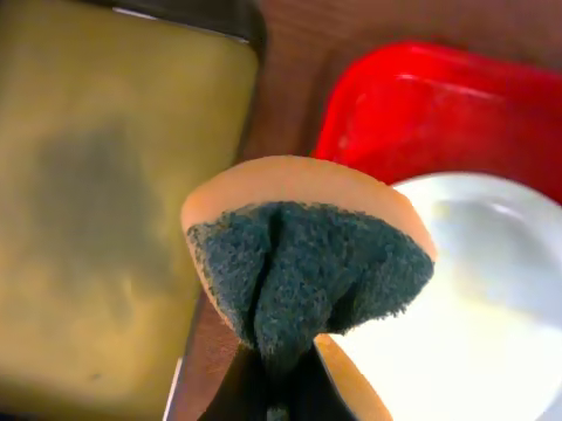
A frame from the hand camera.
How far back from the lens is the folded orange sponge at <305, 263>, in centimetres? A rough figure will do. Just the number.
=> 7
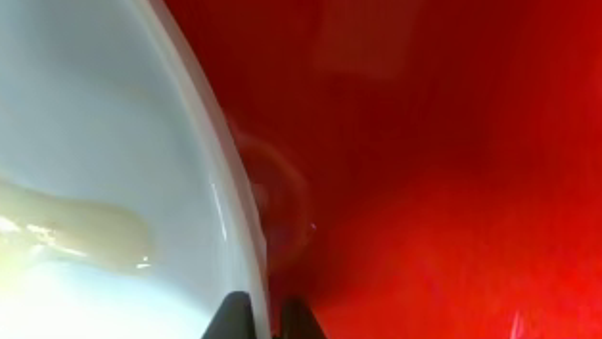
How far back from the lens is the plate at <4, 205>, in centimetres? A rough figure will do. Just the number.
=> 11
